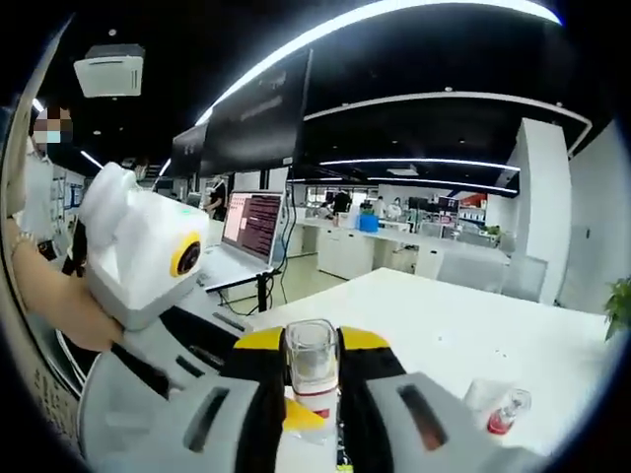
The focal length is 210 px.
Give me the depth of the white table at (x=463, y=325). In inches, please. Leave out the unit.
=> 20.1
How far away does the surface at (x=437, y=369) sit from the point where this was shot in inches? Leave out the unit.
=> 13.6
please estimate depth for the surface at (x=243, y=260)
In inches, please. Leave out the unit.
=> 26.4
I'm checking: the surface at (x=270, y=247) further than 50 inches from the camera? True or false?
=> false
